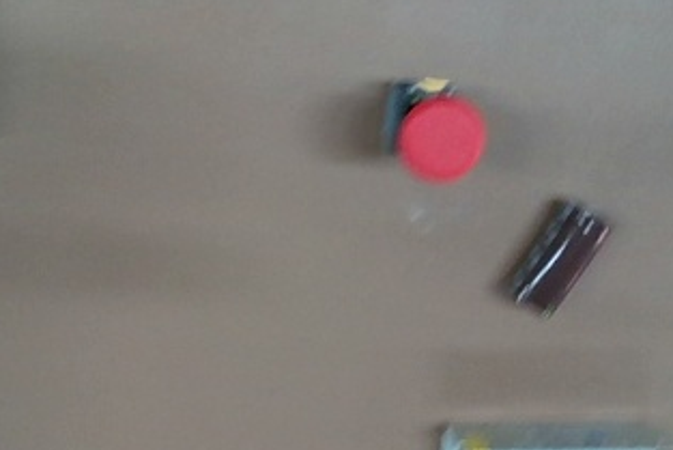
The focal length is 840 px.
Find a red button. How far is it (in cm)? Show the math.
Position in the image: (441, 138)
Endpoints: (398, 139), (484, 139)
Size in pixels = 484 - 398 = 86 px
Physical size: about 3.9 cm
Depth = focal length * physical size / size in pixels = 840 * 3.9 / 86 = 38.1 cm
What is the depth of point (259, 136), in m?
0.445
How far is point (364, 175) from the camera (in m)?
0.454
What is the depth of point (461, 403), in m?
0.503
